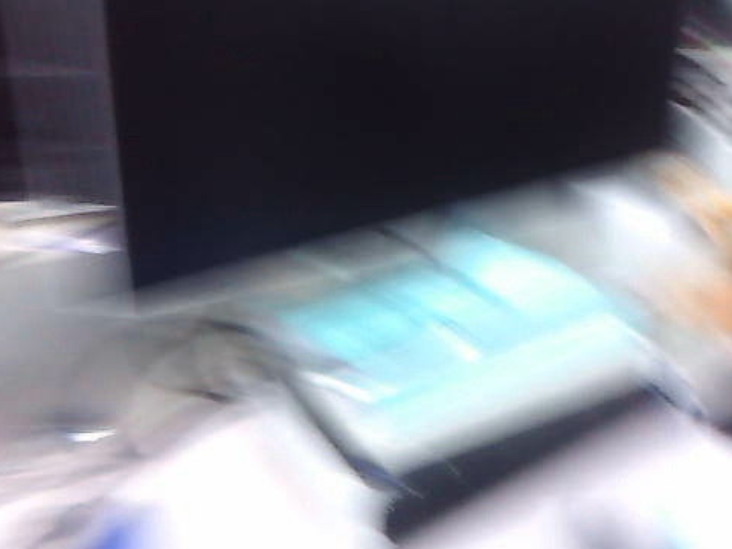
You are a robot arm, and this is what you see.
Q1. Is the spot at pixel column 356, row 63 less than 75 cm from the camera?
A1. yes

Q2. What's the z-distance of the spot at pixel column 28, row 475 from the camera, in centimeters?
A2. 54.2

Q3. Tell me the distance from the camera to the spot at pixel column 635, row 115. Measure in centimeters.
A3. 61.0

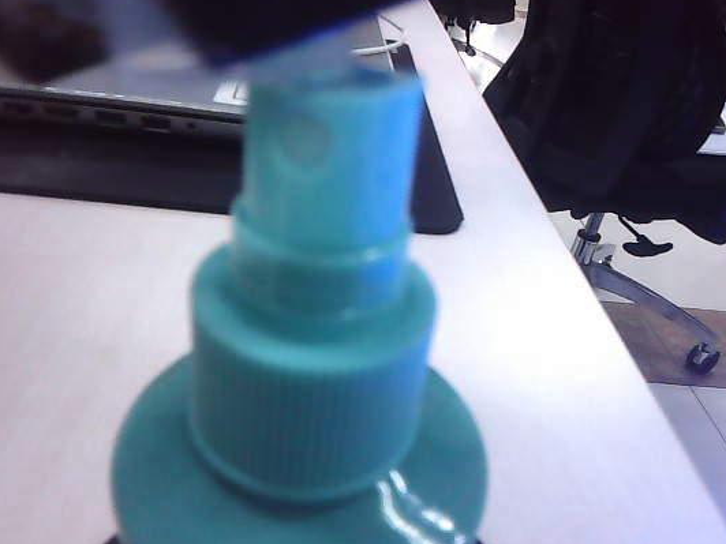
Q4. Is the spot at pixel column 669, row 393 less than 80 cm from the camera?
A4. no

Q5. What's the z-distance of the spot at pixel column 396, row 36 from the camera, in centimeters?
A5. 51.6

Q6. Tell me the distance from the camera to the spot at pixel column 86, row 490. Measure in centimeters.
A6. 14.3

